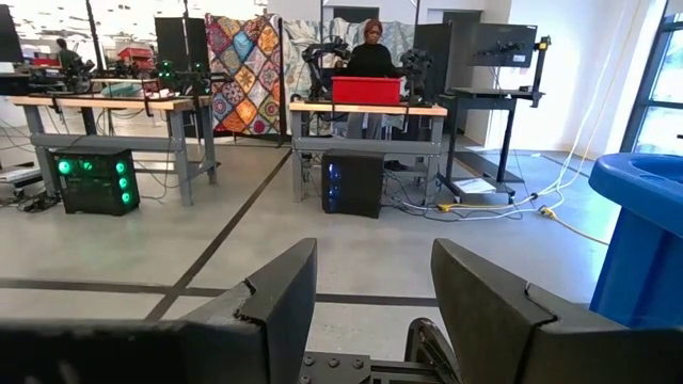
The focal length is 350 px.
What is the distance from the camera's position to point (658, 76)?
437.5cm

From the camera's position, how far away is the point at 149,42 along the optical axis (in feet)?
15.409

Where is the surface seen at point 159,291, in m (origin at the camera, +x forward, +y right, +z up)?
(1.800, -0.971, -0.504)

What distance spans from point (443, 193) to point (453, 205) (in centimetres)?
24.0

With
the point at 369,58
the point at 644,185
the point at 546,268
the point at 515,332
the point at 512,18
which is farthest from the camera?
the point at 512,18

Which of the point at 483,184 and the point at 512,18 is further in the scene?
the point at 512,18

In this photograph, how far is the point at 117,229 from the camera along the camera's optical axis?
8.110 feet

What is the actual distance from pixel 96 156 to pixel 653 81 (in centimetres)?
625.2

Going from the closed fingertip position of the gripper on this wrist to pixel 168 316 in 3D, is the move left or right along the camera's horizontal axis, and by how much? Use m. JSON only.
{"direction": "left", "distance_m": 0.846}

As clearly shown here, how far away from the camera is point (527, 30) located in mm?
2789

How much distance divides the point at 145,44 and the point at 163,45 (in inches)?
9.30

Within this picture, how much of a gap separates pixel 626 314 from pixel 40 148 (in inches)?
146.78

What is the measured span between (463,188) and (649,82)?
3.461 m

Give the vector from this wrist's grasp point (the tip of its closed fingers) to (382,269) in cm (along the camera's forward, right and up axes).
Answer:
(197.6, 21.8, -42.5)

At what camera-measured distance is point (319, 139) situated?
2906 millimetres

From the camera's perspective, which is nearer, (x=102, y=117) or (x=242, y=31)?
(x=102, y=117)

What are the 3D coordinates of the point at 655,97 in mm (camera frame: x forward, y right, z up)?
(4407, 4009, 1264)

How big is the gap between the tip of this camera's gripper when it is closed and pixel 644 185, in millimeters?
172

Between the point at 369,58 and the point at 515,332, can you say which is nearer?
the point at 515,332

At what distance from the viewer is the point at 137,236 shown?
237.5cm

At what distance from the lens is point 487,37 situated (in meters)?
2.819

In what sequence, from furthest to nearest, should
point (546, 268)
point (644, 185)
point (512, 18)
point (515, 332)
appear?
point (512, 18) > point (546, 268) > point (644, 185) > point (515, 332)

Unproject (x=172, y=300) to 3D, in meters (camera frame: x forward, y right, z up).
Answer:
(1.746, -0.877, -0.532)

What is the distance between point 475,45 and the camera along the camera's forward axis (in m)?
2.841

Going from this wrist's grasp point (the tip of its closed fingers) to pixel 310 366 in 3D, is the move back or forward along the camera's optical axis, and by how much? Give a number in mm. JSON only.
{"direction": "forward", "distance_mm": 175}

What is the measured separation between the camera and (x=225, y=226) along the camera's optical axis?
2566mm

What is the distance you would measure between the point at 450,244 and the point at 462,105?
316.1 cm
